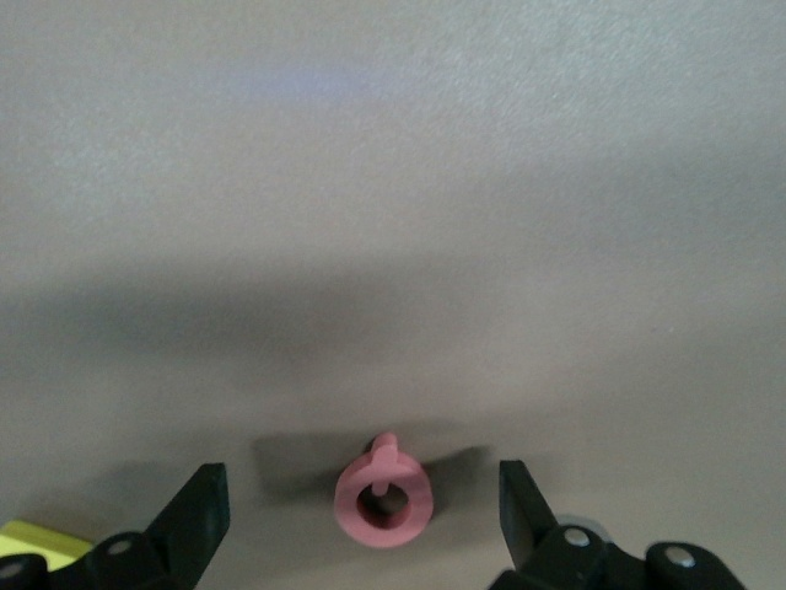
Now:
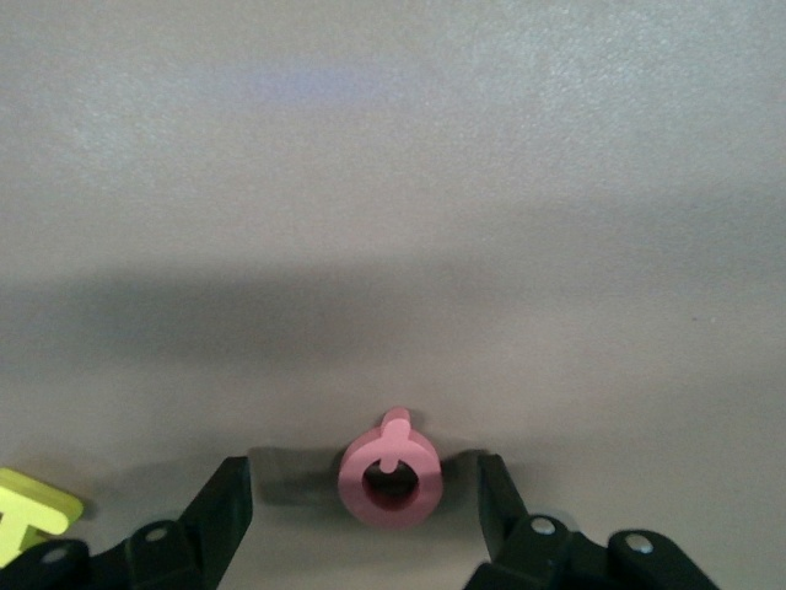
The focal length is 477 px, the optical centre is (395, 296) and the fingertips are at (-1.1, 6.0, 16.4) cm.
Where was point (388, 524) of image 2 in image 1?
[383, 541]
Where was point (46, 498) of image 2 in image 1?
[53, 543]
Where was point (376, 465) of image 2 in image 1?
[368, 489]
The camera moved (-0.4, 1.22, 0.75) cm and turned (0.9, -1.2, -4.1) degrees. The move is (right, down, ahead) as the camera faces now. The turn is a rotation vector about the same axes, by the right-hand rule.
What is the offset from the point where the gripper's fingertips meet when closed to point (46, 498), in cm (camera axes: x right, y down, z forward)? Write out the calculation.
Match in image 1: (53, 543)
Lens distortion: small
Without the rotation = (53, 543) rotated by (-0.9, 1.2, 4.1) degrees = (49, 524)
Shift in y = 524 − 498 = 26 px
Pixels from centre = 524 − 296 = 228 px
Depth = (focal length × move down − pixels from centre × move ahead) / shift = (477 × 1.22 − 228 × 0.75) / 26 = (581.94 − 171) / 26 = 410.94 / 26 = 15.8 cm
Right of the camera ≈ -11.7 cm
Down from the camera ≈ 6.8 cm
Offset = (right, down, depth) − fingertips = (-11.7, 6.8, 15.8) − (-1.1, 6.0, 16.4) = (-10.6, 0.8, -0.6) cm
Would closing now pinch that exact spot? no
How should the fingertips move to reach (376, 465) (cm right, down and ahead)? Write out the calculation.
Match in image 1: (368, 489)
Lens distortion: small
Without the rotation = (368, 489) rotated by (-0.9, 1.2, 4.1) degrees = (364, 495)
Shift in y = 495 − 465 = 30 px
Pixels from centre = 495 − 296 = 199 px
Depth = (focal length × move down − pixels from centre × move ahead) / shift = (477 × 1.22 − 199 × 0.75) / 30 = (581.94 − 149.25) / 30 = 432.69 / 30 = 14.4 cm
Right of the camera = (x − centre x) × depth / focal length = (376 − 395) × 14.4 / 477 = -0.6 cm
Down from the camera = (y − centre y) × depth / focal length = (465 − 296) × 14.4 / 477 = 5.1 cm
Offset = (right, down, depth) − fingertips = (-0.6, 5.1, 14.4) − (-1.1, 6.0, 16.4) = (0.5, -0.9, -2.0) cm
Would closing now pinch that exact spot? maybe
